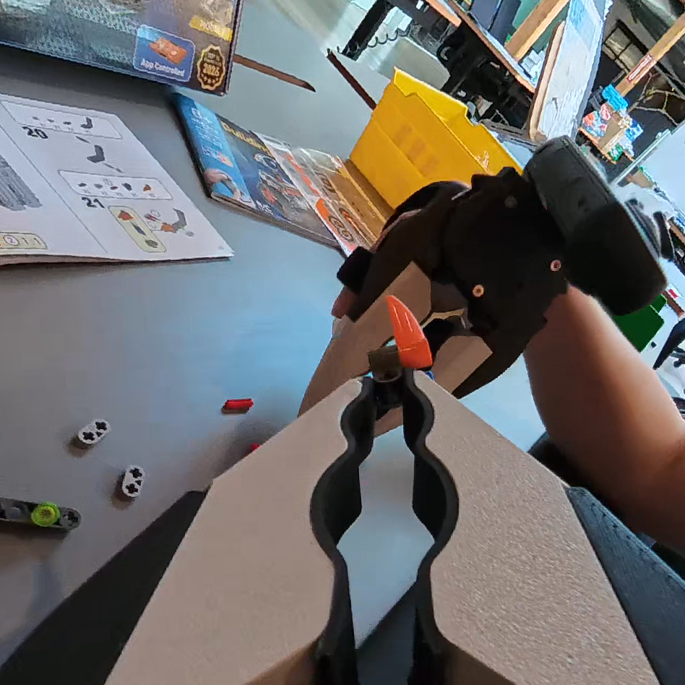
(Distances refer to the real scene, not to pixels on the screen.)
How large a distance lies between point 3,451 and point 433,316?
0.210 meters

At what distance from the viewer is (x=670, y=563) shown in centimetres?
56.4

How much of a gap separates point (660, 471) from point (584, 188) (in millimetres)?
291

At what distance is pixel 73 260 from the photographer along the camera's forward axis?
12.03 inches

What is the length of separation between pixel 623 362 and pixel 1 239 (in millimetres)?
382

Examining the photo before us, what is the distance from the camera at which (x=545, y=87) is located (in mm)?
1361

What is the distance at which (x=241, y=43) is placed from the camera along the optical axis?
0.728 meters

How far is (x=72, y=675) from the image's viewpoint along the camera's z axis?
65mm

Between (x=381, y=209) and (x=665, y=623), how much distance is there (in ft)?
2.033

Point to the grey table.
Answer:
[76,339]

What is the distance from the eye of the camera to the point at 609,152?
4.943 metres

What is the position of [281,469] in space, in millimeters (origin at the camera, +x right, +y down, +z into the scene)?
(-10, 23, 99)

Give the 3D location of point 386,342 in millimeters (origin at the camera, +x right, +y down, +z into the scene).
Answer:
(25, 3, 293)

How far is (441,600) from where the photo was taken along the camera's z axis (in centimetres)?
7.1

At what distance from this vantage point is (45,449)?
0.753ft
